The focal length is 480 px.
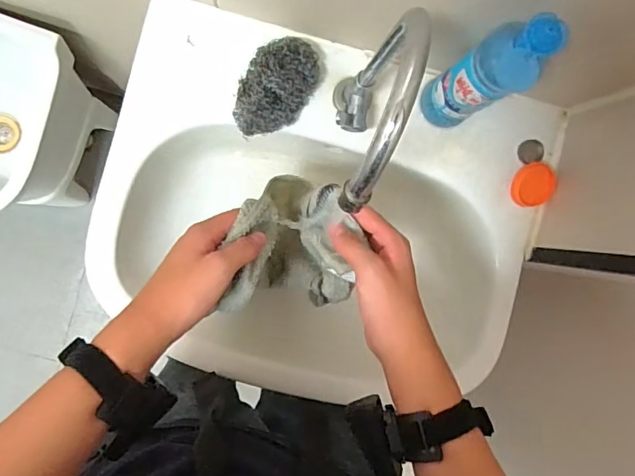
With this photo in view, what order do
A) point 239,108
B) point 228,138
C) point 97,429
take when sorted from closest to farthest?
1. point 97,429
2. point 239,108
3. point 228,138

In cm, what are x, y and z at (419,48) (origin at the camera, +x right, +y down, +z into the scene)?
(6.9, -13.0, 33.1)

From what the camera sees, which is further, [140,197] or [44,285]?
[44,285]

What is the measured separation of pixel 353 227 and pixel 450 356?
1.083 ft

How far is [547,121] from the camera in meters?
0.65

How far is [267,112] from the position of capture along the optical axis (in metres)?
0.58

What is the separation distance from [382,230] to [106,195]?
1.183ft

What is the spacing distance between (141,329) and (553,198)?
555 mm

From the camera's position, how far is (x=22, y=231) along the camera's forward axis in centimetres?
137.3

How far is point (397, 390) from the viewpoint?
39.8cm

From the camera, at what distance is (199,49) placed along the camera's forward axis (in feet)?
1.92

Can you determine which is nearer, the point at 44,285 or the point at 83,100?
the point at 83,100

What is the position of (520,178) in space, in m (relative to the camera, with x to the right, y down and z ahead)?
(0.258, -0.077, 0.637)

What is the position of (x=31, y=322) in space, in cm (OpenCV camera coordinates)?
(-91.5, 27.0, 144.6)

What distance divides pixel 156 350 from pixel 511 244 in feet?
1.58

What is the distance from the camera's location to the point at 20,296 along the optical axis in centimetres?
141.5

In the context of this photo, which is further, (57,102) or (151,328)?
(57,102)

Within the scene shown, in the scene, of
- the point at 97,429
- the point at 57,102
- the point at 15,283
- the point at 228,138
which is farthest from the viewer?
the point at 15,283

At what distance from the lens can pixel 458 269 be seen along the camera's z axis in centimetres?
68.2

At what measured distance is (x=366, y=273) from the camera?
1.309 ft

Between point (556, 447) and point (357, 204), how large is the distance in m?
0.47

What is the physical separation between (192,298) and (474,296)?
430 mm

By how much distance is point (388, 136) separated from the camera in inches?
13.16
